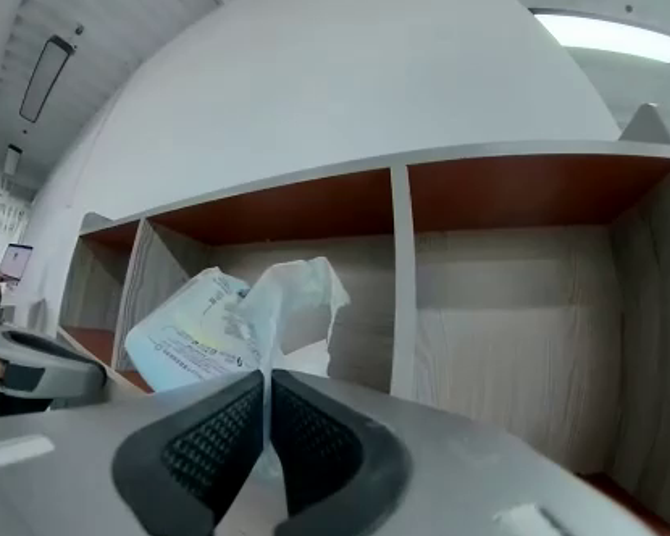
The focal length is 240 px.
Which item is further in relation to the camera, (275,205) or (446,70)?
(446,70)

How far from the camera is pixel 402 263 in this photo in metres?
0.15

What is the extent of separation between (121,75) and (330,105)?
2.25 m

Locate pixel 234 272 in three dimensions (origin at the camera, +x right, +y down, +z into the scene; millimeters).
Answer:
(-150, 7, 346)

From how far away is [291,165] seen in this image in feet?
1.19

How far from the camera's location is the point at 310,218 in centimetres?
25.9

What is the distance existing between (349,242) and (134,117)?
3.791 feet

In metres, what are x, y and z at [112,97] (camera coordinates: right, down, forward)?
(-1.679, -1.366, 1.141)

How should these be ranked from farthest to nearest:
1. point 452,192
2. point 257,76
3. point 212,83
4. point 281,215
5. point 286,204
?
point 212,83 → point 257,76 → point 281,215 → point 286,204 → point 452,192

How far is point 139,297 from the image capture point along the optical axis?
0.800 feet

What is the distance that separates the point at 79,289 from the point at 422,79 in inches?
30.19

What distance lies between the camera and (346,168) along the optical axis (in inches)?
7.00

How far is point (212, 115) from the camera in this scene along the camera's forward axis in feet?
1.58

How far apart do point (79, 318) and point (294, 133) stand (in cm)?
58.7

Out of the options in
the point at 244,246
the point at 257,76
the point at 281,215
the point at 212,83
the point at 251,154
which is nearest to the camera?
the point at 281,215

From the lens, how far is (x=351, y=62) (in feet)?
1.25

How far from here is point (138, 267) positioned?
0.793 feet

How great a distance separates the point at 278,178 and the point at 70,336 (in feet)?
1.51

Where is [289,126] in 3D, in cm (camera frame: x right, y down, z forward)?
(-7.1, -25.0, 38.6)

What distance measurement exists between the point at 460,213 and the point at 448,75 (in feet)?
0.87

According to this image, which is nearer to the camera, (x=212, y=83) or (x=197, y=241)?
(x=197, y=241)

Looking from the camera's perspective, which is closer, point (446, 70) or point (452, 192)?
point (452, 192)

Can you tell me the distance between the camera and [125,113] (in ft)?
2.67
